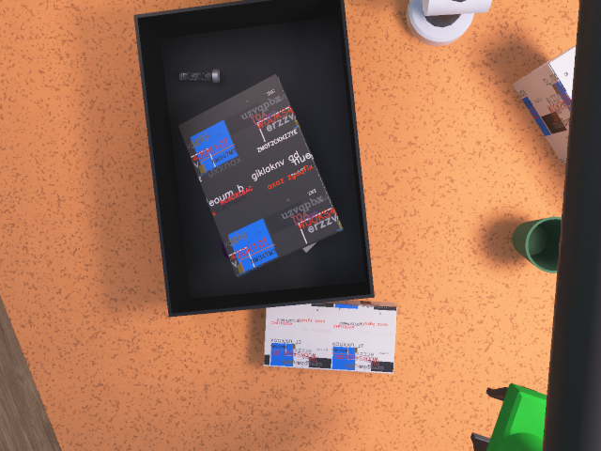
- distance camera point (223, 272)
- 967 mm
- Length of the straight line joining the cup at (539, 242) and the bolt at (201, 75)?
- 521 mm
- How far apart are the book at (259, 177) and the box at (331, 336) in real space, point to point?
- 242 mm
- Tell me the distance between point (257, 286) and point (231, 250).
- 113 mm
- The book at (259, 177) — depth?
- 867 mm
